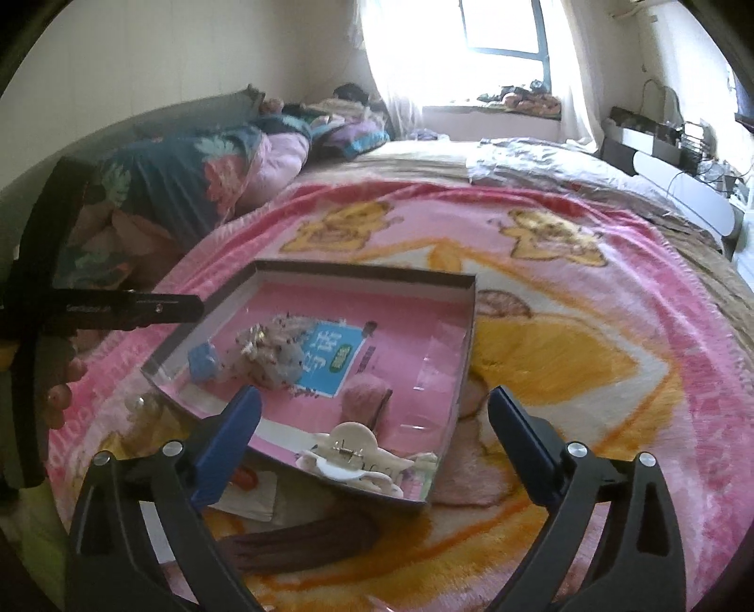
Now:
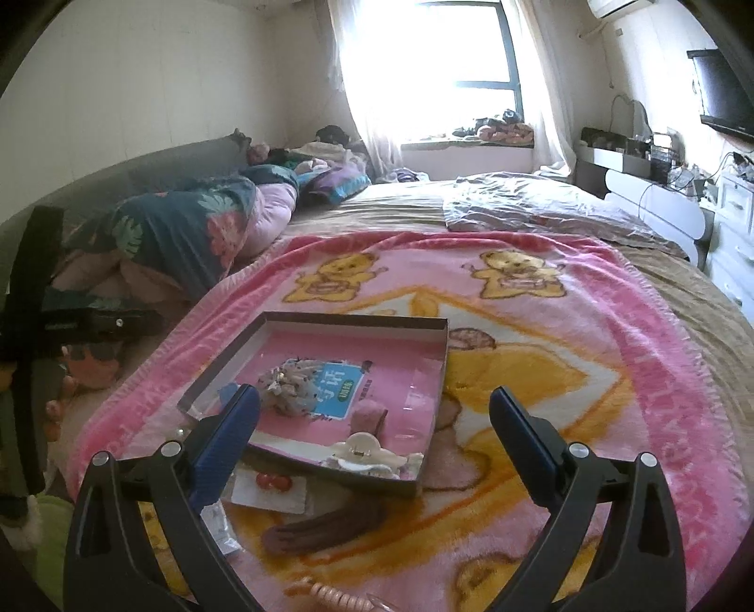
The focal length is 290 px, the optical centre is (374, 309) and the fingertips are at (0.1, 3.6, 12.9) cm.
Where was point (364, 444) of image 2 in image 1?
[355, 438]
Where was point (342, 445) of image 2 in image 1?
[326, 437]
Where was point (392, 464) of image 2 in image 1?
[393, 467]
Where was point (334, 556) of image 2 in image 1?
[306, 582]
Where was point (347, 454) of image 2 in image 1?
[331, 452]
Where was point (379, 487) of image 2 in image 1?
[372, 500]
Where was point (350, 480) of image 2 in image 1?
[333, 487]
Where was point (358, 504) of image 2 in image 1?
[343, 516]
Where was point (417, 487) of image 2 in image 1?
[423, 505]
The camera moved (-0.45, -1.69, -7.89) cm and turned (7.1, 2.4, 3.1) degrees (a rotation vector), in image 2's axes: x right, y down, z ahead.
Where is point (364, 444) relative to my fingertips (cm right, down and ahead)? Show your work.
Match in image 1: (355, 438)
Lens distortion: too large to triangulate
Estimated depth ≈ 23.1 cm
Right of the camera ≈ -0.9 cm
Down from the camera ≈ 11.7 cm
Offset = (right, down, depth) − fingertips = (-0.9, 11.7, 23.1) − (0.1, 3.6, 12.9) = (-1.0, 8.1, 10.2) cm
Between the fingers? no
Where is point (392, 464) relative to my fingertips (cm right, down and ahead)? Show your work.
Match in image 1: (393, 467)
Lens distortion: large, but it mostly cancels out here
With the camera's turn undone = (393, 467) rotated by (-7.1, -2.4, -3.1) degrees = (392, 516)
Parallax in y = 516 − 464 = 52 px
Pixels from centre = 516 − 309 = 207 px
Depth = (focal length × move down − pixels from centre × move ahead) / parallax = (290 × (-1.69) − 207 × (-7.89)) / 52 = (-490.1 − (-1633.23)) / 52 = 1143.13 / 52 = 22.0 cm
Right of the camera ≈ 1.5 cm
Down from the camera ≈ 13.2 cm
Offset = (right, down, depth) − fingertips = (1.5, 13.2, 22.0) − (0.1, 3.6, 12.9) = (1.4, 9.6, 9.1) cm
Between the fingers? no
